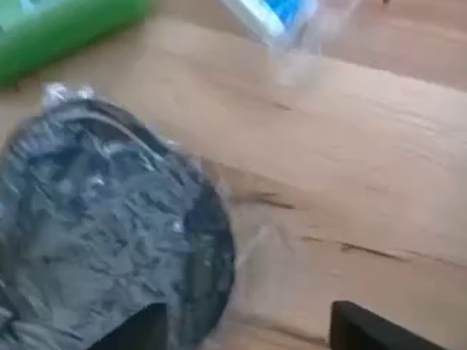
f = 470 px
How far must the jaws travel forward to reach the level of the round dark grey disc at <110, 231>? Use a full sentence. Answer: The round dark grey disc at <110, 231> lies ahead of the gripper tips, along the gripper axis, by 4.1 cm.
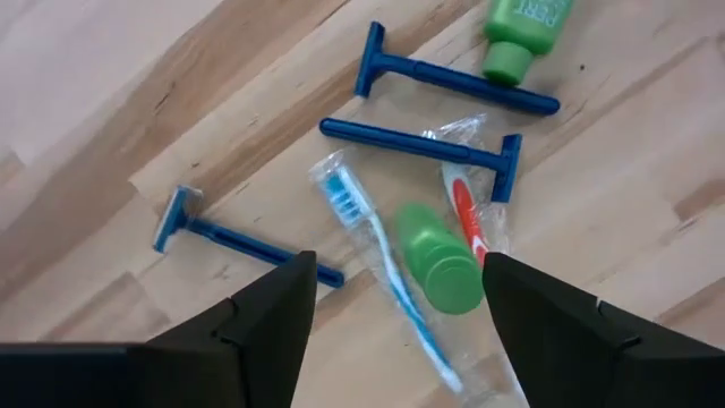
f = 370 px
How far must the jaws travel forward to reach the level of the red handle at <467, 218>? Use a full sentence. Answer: The red handle at <467, 218> lies ahead of the gripper tips, along the gripper axis, by 11.1 cm.
